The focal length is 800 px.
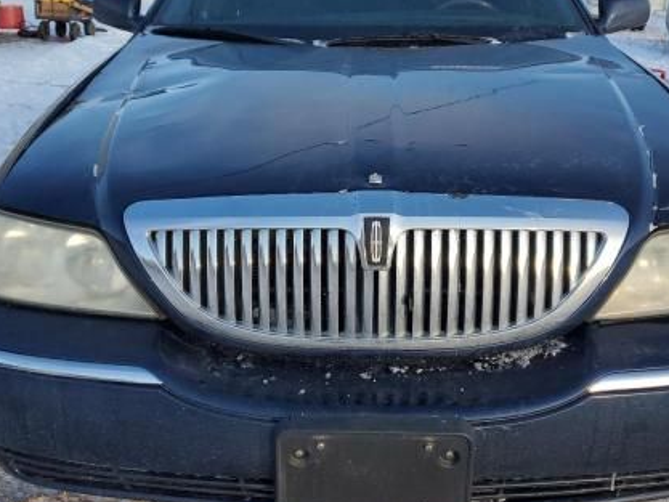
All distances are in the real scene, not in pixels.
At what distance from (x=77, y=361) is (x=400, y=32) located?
1594 mm

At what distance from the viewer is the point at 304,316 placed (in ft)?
5.01

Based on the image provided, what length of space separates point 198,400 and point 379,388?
0.33m

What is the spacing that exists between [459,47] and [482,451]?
4.72ft

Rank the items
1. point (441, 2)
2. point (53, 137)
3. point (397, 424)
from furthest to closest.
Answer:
point (441, 2)
point (53, 137)
point (397, 424)

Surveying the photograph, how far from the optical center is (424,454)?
1.42 m

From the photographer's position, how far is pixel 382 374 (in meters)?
1.51

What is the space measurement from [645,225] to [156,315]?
0.97m

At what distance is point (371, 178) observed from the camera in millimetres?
1546

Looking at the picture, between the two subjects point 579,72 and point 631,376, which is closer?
point 631,376

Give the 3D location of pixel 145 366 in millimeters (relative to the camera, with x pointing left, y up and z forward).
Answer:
(350, -213, 1507)

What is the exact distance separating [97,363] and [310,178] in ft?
1.73

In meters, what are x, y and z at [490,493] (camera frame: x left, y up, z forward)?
(-0.29, -0.45, 1.52)

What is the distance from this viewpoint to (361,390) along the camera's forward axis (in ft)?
4.84

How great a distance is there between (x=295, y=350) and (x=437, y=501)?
0.38 meters

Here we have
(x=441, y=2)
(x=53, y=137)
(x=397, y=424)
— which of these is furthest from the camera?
(x=441, y=2)

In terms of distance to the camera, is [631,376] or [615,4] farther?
[615,4]

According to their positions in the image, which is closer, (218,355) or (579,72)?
(218,355)

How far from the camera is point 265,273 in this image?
1.50 metres

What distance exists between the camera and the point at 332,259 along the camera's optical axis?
4.87 ft

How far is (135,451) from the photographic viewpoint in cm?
153

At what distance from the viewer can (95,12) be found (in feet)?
10.6

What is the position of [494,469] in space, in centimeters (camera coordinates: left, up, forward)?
(-29, -40, 147)
